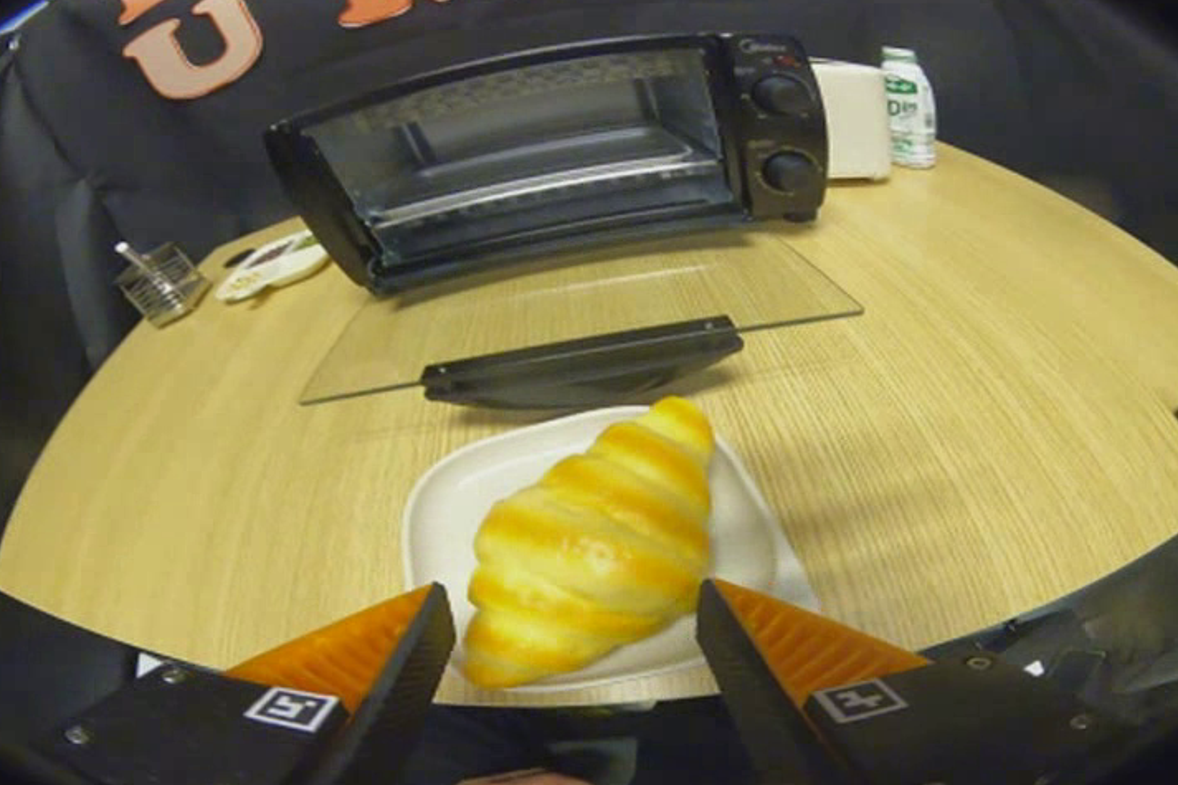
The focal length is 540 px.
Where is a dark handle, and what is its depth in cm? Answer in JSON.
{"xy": [580, 364], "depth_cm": 23.7}
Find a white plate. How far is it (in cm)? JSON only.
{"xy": [458, 501], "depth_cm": 23.6}
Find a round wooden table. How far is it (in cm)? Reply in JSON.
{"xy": [987, 371], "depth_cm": 21.8}
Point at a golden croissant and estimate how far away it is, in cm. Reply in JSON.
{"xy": [592, 547], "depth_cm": 15.3}
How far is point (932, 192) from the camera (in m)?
0.38
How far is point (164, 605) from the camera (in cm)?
22.5
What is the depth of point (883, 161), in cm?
39.1
